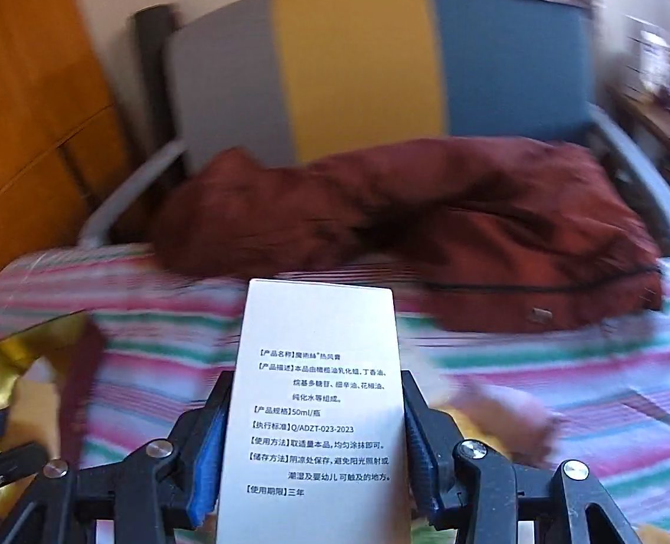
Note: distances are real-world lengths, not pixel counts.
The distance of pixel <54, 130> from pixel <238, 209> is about 101.0 cm.
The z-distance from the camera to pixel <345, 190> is 35.4 cm.
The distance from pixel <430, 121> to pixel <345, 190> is 50.7 cm.
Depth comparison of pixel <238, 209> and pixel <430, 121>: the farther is pixel <430, 121>.
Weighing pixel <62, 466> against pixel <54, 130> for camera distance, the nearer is pixel <62, 466>.
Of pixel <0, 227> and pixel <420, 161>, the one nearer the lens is pixel <420, 161>.
